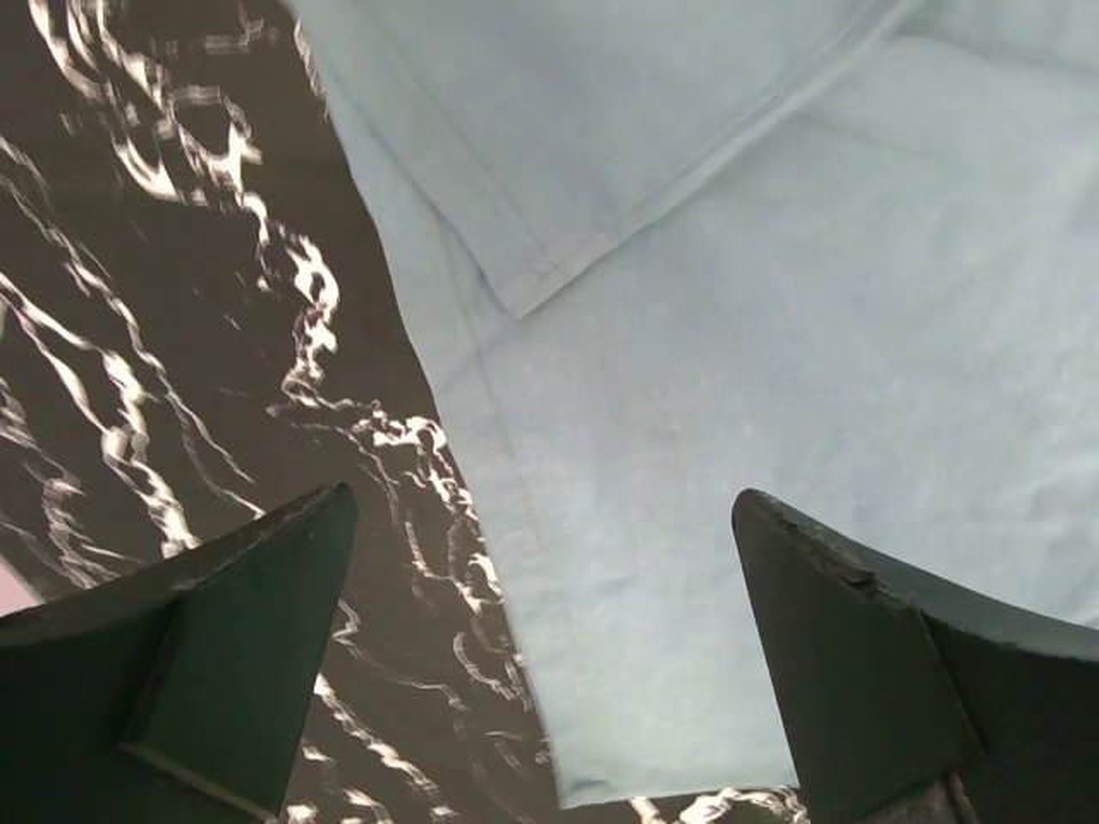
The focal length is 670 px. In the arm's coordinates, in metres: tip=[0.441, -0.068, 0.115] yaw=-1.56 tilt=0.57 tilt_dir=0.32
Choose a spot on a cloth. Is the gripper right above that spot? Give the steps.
Cloth: pixel (826, 304)
Going straight down, the gripper lands at: (600, 385)
Error right in the picture ~ 0.074 m
Error up in the picture ~ 0.033 m
Picture right, in the arm's axes = (cos(yaw), sin(yaw)) = (cos(-1.56), sin(-1.56)) = (0.011, -1.000)
Picture up, in the arm's axes = (-sin(yaw), cos(yaw)) = (1.000, 0.011)
Move = error right * picture right + error up * picture up = 0.074 * (0.011, -1.000) + 0.033 * (1.000, 0.011) = (0.034, -0.074) m
Goal = tip + move = (0.441, -0.068) + (0.034, -0.074) = (0.475, -0.142) m
Distance to move = sqrt(0.034**2 + (-0.074)**2) = 0.081 m
Lined up (within 0.02 m)? 0.081 >= 0.02, so no
